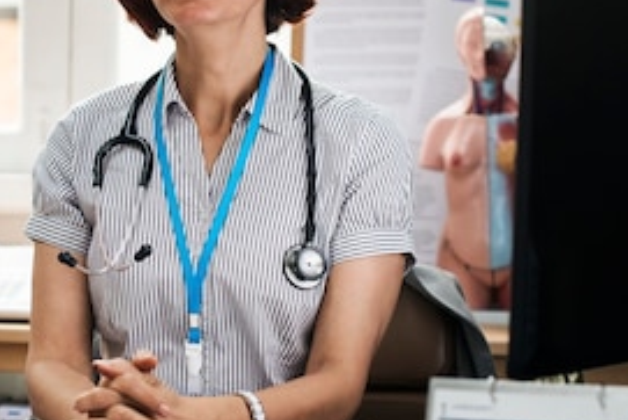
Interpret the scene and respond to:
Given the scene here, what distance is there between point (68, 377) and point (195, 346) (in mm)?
179

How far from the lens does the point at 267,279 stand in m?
2.13

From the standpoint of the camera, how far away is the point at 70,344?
2.13m

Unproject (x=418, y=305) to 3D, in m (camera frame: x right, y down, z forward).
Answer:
(0.14, 0.13, 2.23)

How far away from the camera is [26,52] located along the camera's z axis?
11.6 ft

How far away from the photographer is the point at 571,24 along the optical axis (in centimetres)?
146

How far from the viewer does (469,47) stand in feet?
10.6

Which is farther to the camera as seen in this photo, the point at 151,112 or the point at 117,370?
the point at 151,112

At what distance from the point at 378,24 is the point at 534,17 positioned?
1.82m

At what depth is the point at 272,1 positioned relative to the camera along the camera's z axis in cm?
242

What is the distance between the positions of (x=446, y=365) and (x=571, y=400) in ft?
2.60

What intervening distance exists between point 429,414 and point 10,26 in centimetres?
237

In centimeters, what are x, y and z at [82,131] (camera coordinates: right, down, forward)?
(-33, -11, 225)

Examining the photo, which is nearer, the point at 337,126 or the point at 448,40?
the point at 337,126

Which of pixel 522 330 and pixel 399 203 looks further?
pixel 399 203

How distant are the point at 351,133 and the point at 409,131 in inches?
39.8

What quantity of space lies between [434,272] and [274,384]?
31cm

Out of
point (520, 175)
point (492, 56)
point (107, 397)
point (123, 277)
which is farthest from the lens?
point (492, 56)

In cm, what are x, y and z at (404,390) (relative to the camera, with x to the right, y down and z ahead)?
(13, 25, 226)

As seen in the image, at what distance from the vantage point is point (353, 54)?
324 centimetres

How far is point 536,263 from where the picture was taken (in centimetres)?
146

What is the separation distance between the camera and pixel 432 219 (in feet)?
10.5

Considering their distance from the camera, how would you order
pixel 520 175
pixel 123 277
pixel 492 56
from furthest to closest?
pixel 492 56 > pixel 123 277 > pixel 520 175
